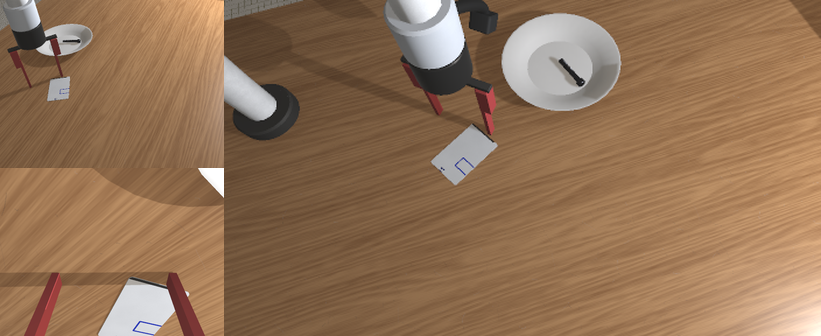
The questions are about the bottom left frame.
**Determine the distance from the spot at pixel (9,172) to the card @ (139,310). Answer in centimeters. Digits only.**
13.7

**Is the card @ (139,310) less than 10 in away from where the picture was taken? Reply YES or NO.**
YES

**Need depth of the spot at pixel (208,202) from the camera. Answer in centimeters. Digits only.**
9.8

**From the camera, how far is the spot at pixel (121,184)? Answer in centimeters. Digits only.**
9.3

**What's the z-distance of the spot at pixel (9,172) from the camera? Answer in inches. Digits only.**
3.5

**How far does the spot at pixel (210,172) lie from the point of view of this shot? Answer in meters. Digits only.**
0.068

